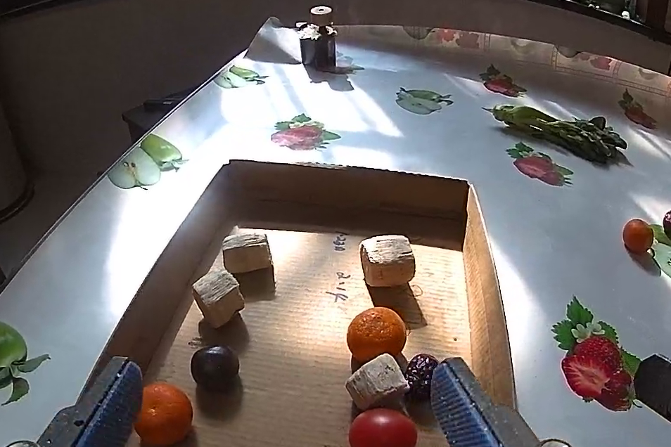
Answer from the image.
will need to grip the beige crumbly block located at (385, 257), how wide is it
Give it in m. About 0.035 m
Of the beige crumbly block located at (385, 257) and the red tomato located at (385, 435), which lies nearer to the camera? The red tomato
